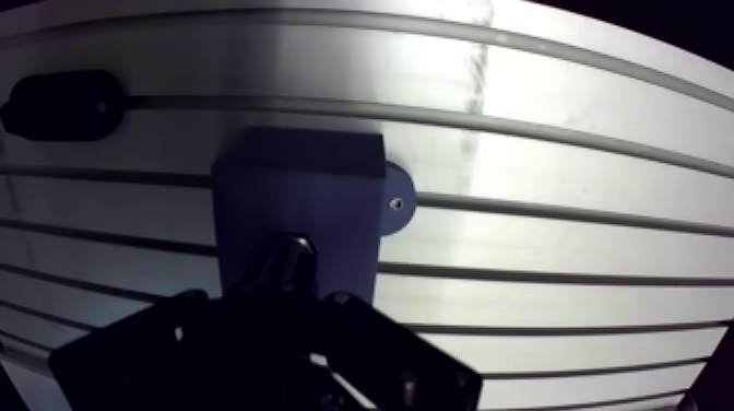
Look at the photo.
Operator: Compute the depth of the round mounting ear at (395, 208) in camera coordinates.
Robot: 23.9 cm.
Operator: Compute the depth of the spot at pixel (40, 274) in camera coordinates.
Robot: 29.1 cm.
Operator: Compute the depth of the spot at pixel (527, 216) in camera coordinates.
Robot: 25.0 cm.
